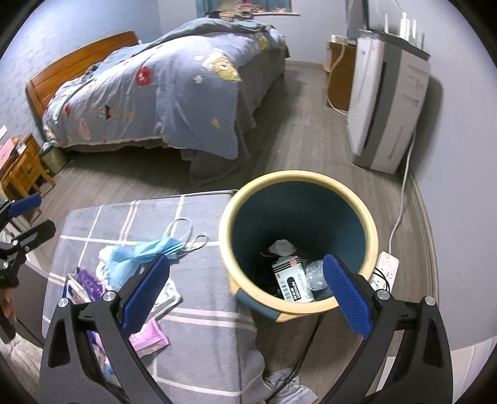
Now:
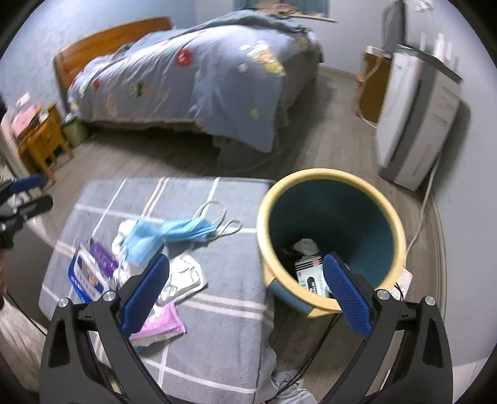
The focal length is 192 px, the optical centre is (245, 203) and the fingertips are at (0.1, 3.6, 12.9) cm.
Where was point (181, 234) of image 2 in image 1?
[152, 255]
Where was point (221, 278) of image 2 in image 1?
[193, 292]
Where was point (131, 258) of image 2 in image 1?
[112, 281]
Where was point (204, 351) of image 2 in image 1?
[188, 360]
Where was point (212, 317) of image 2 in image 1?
[190, 328]
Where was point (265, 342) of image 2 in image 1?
[247, 345]
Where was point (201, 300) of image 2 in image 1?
[178, 314]
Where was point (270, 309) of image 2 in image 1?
[246, 314]
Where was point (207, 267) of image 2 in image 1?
[180, 283]
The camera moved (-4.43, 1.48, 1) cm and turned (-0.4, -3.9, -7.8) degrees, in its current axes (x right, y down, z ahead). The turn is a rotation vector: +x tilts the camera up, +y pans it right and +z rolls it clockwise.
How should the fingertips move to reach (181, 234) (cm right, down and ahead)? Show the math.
In image 1: (152, 255)
Lens distortion: too large to triangulate
Depth ≈ 27.8 cm
Right of the camera ≈ -9.9 cm
Down from the camera ≈ 4.7 cm
From the fingertips = (right, down, depth) - fingertips = (-9.9, 4.7, 27.8) - (0.1, 3.6, 12.9) = (-10.0, 1.1, 14.9) cm
If I closed now, would that point be between the fingertips? no
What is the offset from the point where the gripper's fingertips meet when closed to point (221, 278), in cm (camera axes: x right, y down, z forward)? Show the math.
In image 1: (193, 292)
Lens distortion: too large to triangulate
Depth ≈ 26.1 cm
Right of the camera ≈ -3.6 cm
Down from the camera ≈ 10.9 cm
From the fingertips = (right, down, depth) - fingertips = (-3.6, 10.9, 26.1) - (0.1, 3.6, 12.9) = (-3.7, 7.3, 13.2) cm
If I closed now, would that point be between the fingertips? no
